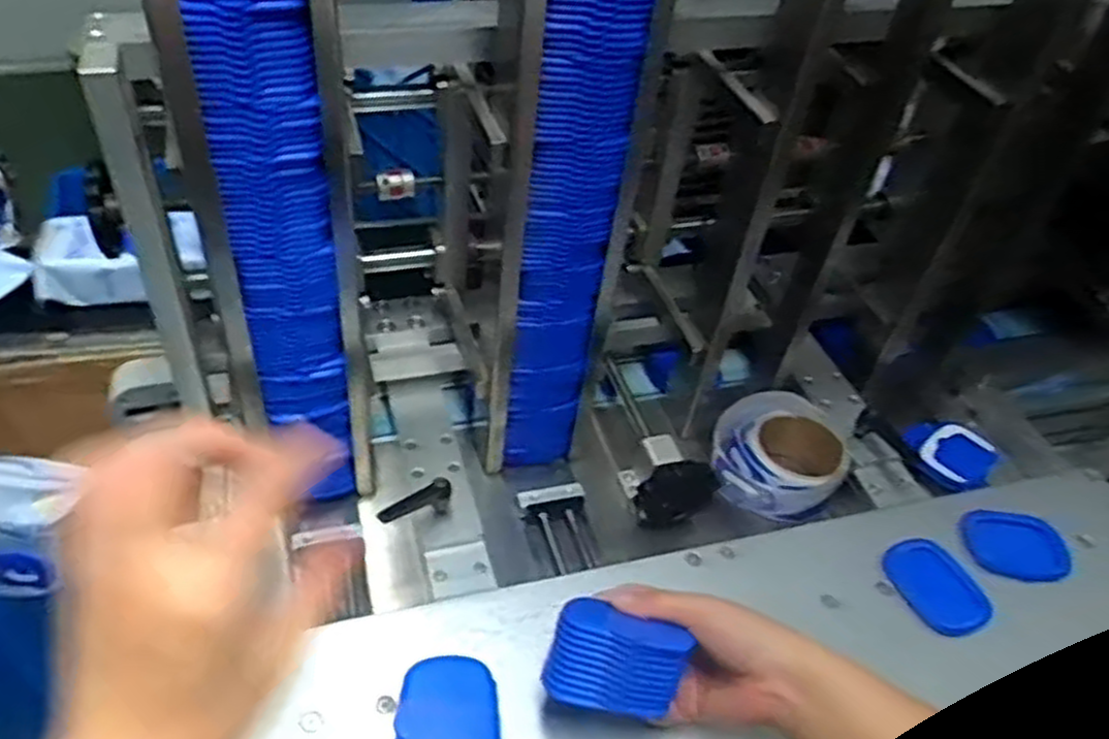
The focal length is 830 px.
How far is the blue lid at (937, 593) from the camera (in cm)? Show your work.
Edge pixels: (897, 543), (975, 632)
Real size ~ 9.6 cm
Apparent size = sqrt((975 - 897)**2 + (632 - 543)**2) = 118 px
Distance = focal length * real size / apparent size = 830 * 9.6 / 118 = 67.5 cm
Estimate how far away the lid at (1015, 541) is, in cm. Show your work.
Edge pixels: (962, 538), (1071, 555)
Real size ~ 9.4 cm
Apparent size = sqrt((1071 - 962)**2 + (555 - 538)**2) = 110 px
Distance = focal length * real size / apparent size = 830 * 9.4 / 110 = 70.9 cm
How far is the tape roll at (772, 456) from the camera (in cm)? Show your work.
Edge pixels: (710, 457), (850, 458)
Real size ~ 13.3 cm
Apparent size = sqrt((850 - 710)**2 + (458 - 457)**2) = 140 px
Distance = focal length * real size / apparent size = 830 * 13.3 / 140 = 78.8 cm
